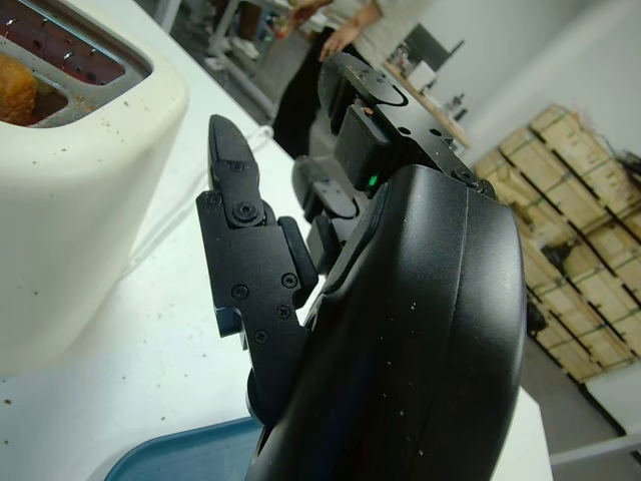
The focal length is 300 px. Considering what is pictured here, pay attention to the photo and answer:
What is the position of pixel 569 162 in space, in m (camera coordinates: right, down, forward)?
(1.769, -0.491, 2.021)

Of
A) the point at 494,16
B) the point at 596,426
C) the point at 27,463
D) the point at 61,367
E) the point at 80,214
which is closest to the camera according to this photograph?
the point at 80,214

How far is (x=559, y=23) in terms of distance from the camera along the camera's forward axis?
2.344 m

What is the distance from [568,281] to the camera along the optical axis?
215.6cm

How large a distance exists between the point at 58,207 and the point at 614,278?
2.899 m

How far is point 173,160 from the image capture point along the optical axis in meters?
0.339

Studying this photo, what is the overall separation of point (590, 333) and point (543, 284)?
0.472 metres

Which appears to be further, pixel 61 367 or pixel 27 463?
pixel 61 367

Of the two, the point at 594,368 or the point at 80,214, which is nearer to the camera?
the point at 80,214

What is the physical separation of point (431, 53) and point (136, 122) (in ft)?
11.339

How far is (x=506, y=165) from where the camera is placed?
2.210 meters

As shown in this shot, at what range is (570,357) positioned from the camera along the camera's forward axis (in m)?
2.269

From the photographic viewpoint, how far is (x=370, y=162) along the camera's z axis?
9.5 cm

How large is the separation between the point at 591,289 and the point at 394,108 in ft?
9.275

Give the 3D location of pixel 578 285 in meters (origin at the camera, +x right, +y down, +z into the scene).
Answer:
(1.929, 0.358, 2.127)

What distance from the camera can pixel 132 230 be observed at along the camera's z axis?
17.3 cm

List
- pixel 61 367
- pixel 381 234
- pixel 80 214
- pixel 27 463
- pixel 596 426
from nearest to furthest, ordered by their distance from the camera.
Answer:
pixel 381 234 < pixel 80 214 < pixel 27 463 < pixel 61 367 < pixel 596 426

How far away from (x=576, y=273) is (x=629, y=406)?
1.145 meters

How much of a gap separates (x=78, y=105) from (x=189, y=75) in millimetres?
438

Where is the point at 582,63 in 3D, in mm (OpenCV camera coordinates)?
(2173, -1364, 2320)

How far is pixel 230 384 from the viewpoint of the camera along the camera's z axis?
23.3 cm

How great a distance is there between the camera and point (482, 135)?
111.72 inches

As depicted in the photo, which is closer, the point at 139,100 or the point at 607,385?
the point at 139,100
